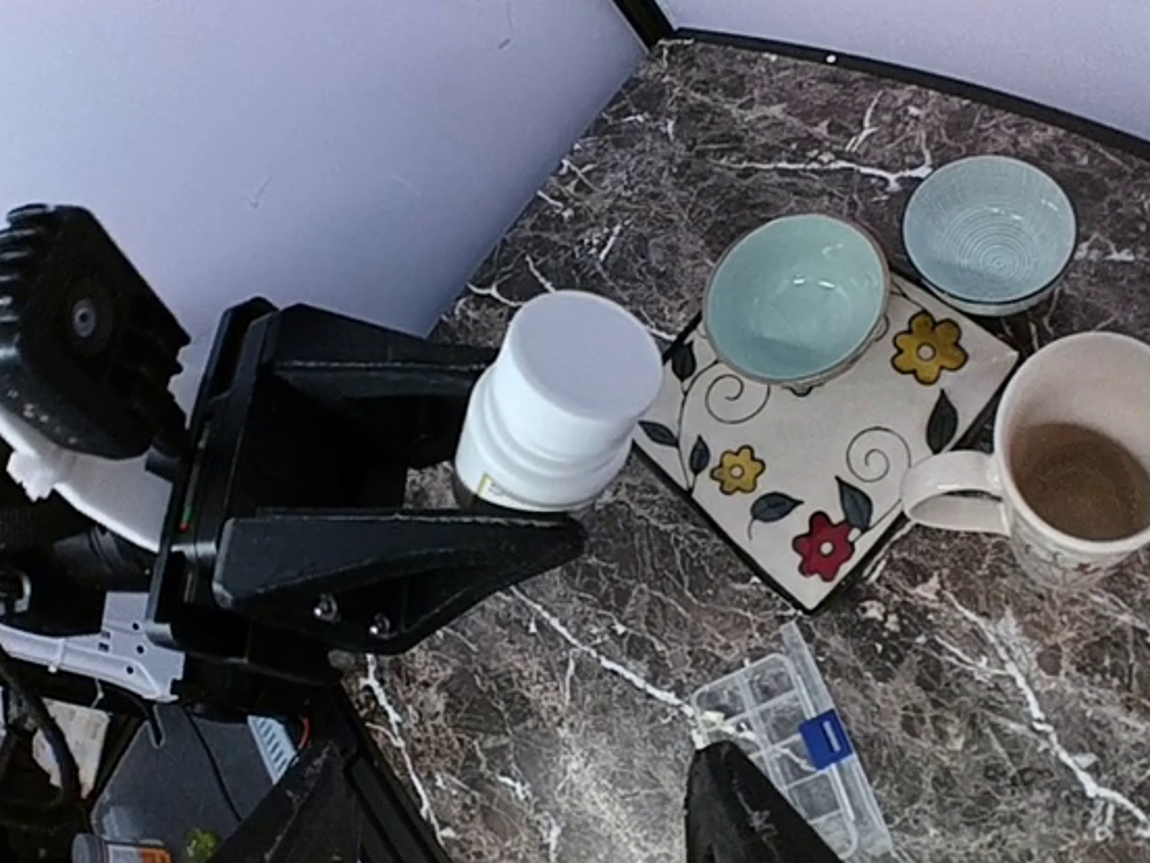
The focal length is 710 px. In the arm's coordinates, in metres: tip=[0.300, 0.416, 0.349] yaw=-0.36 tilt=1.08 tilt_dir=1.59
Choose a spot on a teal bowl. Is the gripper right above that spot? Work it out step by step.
Teal bowl: pixel (799, 290)
Where the gripper would land: (843, 760)
Error right in the image ≈ 0.017 m (measured in the arm's xy plane; from this camera angle, the point appears left of the landing spot)
Error up in the image ≈ 0.286 m
Image right, in the arm's axes = (cos(yaw), sin(yaw)) = (cos(-0.36), sin(-0.36)) = (0.936, -0.352)
Image up, in the arm's axes = (-sin(yaw), cos(yaw)) = (0.352, 0.936)
Move = error right · image right + error up · image up = 0.017 · (0.936, -0.352) + 0.286 · (0.352, 0.936) = (0.117, 0.262) m
New position = tip + move = (0.300, 0.416) + (0.117, 0.262) = (0.417, 0.678) m
Distance to move = √(0.117² + 0.262²) = 0.287 m
Lined up (within 0.02 m)? 0.287 ≥ 0.02, so no
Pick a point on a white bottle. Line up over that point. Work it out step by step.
White bottle: pixel (572, 379)
Where the gripper would land: (843, 760)
Error right in the image ≈ 0.011 m (measured in the arm's xy plane; from this camera angle, the point appears left of the landing spot)
Error up in the image ≈ 0.063 m
Image right, in the arm's axes = (cos(yaw), sin(yaw)) = (cos(-0.36), sin(-0.36)) = (0.936, -0.352)
Image up, in the arm's axes = (-sin(yaw), cos(yaw)) = (0.352, 0.936)
Move = error right · image right + error up · image up = 0.011 · (0.936, -0.352) + 0.063 · (0.352, 0.936) = (0.032, 0.055) m
New position = tip + move = (0.300, 0.416) + (0.032, 0.055) = (0.332, 0.471) m
Distance to move = √(0.032² + 0.055²) = 0.064 m
Lined up already (within 0.02 m)? 0.064 ≥ 0.02, so no
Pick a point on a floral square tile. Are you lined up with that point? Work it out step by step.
Floral square tile: pixel (795, 473)
Where the gripper would land: (843, 760)
Error right in the image ≈ -0.018 m
Error up in the image ≈ 0.178 m
Image right, in the arm's axes = (cos(yaw), sin(yaw)) = (cos(-0.36), sin(-0.36)) = (0.936, -0.352)
Image up, in the arm's axes = (-sin(yaw), cos(yaw)) = (0.352, 0.936)
Move = error right · image right + error up · image up = -0.018 · (0.936, -0.352) + 0.178 · (0.352, 0.936) = (0.046, 0.173) m
New position = tip + move = (0.300, 0.416) + (0.046, 0.173) = (0.346, 0.589) m
Distance to move = √(0.046² + 0.173²) = 0.179 m
Lined up (within 0.02 m)? 0.179 ≥ 0.02, so no
